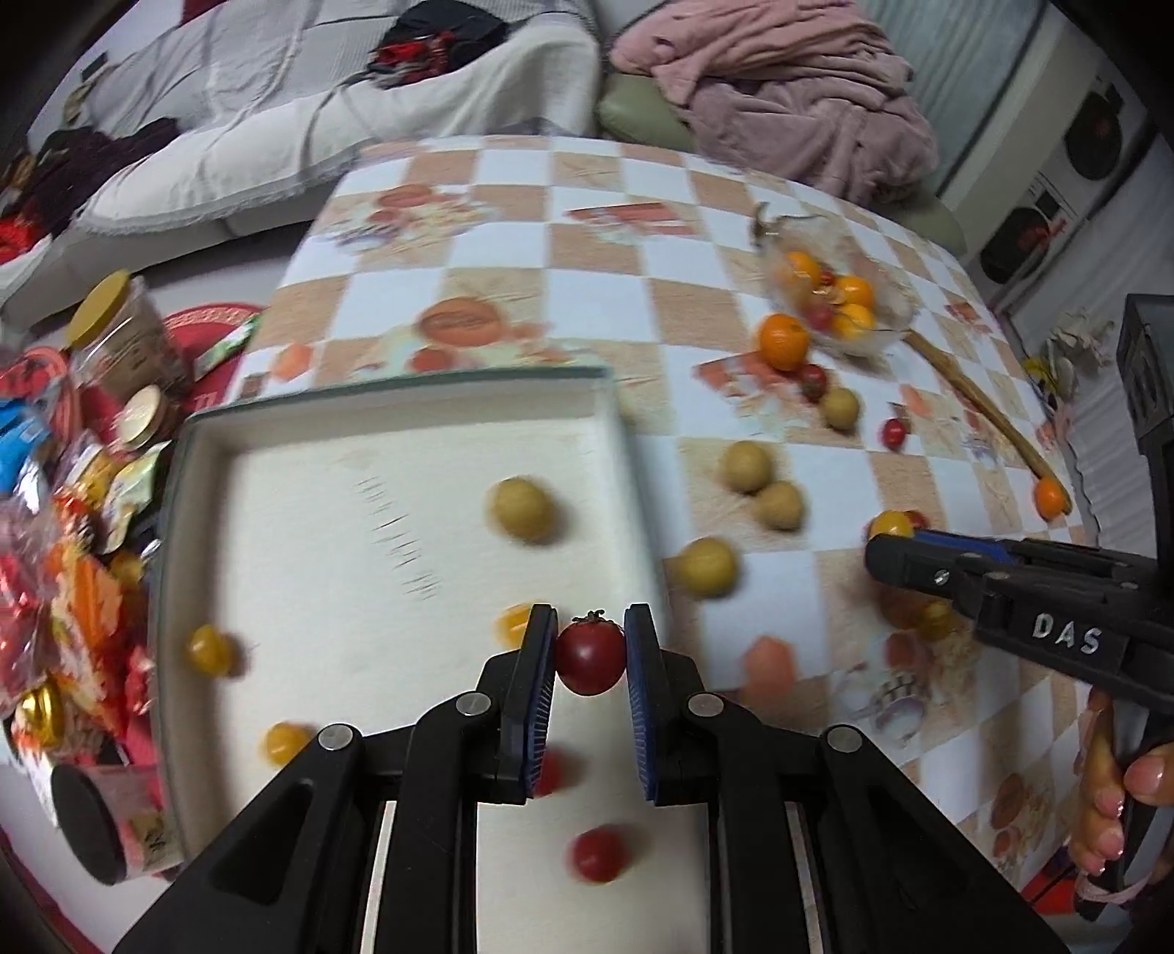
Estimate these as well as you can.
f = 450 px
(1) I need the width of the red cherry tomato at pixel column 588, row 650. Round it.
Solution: About 2 cm.
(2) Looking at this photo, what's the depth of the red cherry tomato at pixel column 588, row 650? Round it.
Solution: About 11 cm.
